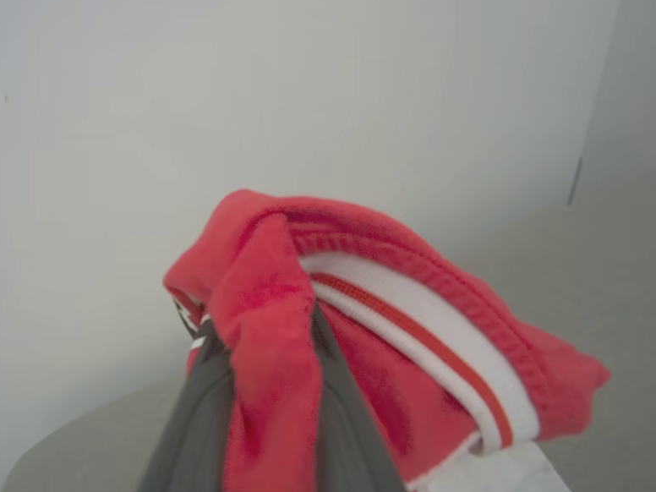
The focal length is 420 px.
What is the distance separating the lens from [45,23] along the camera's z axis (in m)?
0.318

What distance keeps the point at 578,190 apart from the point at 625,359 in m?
0.411

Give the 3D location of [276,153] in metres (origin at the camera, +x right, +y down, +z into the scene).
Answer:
(-0.061, -0.110, 0.485)

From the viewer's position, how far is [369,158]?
0.547m

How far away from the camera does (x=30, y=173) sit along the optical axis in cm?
37.9

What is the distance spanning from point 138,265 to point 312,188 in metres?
0.239

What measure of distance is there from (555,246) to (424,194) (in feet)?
0.593

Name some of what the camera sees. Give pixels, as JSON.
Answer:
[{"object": "garment", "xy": [412, 331]}]

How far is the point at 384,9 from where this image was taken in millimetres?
442

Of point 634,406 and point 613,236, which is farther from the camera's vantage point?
point 613,236

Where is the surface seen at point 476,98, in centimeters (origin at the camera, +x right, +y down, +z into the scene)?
(19.4, -19.6, 56.3)

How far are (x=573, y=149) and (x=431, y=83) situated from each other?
0.320 metres

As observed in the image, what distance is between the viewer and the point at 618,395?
41.1 cm

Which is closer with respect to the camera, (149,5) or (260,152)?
(149,5)

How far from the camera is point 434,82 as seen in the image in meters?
0.521

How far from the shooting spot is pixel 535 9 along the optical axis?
523 mm

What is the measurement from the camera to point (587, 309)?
0.489 metres

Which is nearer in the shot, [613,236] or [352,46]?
[352,46]
